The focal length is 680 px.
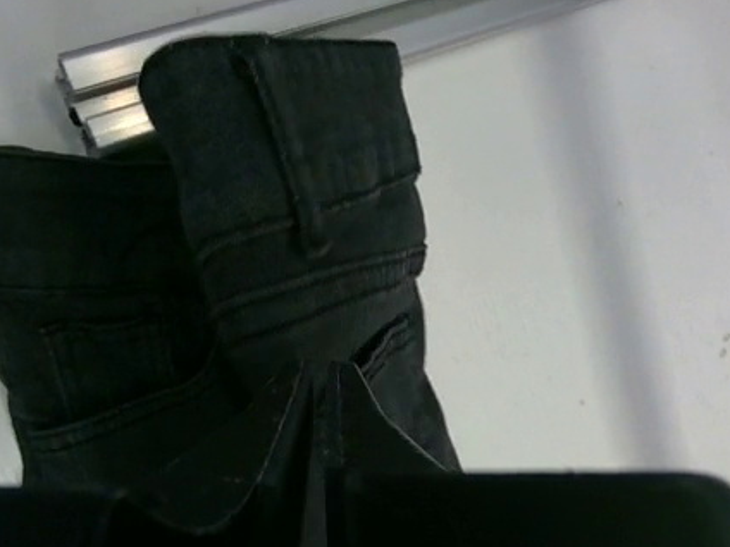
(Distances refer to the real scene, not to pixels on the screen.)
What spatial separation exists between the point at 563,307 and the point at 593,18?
0.173m

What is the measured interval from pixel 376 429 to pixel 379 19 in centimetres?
24.5

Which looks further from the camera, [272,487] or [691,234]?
[691,234]

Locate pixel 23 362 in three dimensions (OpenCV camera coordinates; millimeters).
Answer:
(-138, 36, 264)

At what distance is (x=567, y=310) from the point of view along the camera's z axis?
400 millimetres

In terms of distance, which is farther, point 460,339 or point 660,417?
point 660,417

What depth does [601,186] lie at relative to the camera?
0.412m

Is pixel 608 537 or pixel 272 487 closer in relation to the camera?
pixel 608 537

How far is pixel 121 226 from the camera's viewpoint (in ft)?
0.963

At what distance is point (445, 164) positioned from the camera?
1.181ft

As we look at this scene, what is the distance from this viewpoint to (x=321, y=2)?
0.947 feet

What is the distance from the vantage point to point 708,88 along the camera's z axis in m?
0.456

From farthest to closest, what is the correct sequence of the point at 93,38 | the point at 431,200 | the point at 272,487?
the point at 431,200 → the point at 93,38 → the point at 272,487

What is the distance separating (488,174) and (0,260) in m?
0.244

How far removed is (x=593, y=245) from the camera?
409 millimetres

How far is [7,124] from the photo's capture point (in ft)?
0.862

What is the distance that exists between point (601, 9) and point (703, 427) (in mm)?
282

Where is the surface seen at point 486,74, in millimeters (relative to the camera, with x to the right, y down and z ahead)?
(66, -108, 373)

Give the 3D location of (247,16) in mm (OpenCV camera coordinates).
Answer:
(-48, -103, 273)

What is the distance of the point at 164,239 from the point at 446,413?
0.561ft

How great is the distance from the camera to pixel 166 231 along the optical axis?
300 mm

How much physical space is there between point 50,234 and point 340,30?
151 millimetres

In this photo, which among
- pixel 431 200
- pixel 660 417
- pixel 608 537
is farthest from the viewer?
pixel 660 417
